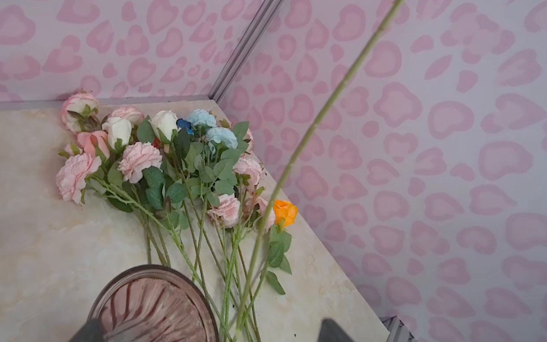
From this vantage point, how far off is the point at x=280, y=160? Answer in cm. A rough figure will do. 87 cm
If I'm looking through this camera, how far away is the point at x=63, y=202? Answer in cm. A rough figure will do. 39 cm
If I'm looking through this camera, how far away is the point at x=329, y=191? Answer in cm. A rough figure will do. 82 cm
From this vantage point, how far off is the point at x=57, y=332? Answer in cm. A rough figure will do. 31 cm
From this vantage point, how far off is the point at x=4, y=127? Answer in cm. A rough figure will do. 39 cm
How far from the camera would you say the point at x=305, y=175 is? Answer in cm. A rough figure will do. 84 cm
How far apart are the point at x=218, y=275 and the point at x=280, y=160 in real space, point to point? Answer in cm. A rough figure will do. 43 cm
